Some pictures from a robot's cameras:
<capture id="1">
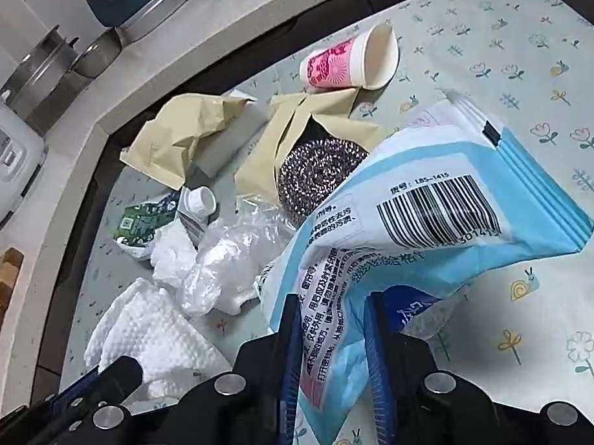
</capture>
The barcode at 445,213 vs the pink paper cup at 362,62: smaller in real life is the barcode.
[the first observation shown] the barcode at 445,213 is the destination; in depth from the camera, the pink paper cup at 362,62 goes closer
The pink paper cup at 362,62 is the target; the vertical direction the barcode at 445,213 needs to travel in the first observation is up.
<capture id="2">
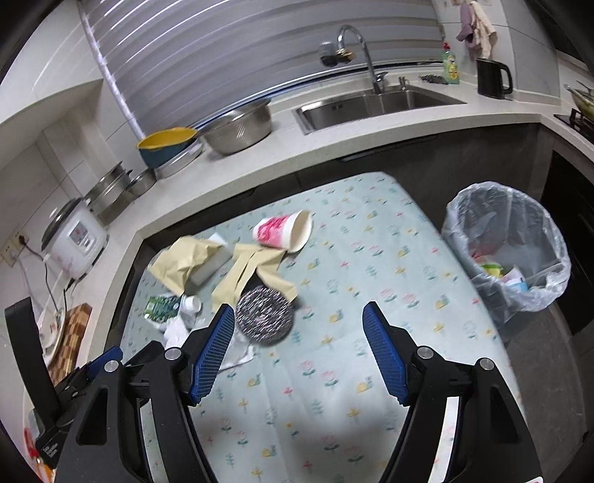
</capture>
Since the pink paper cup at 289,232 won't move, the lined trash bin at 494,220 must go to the left in the image to meet it.
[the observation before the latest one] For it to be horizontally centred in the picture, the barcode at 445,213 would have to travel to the left.
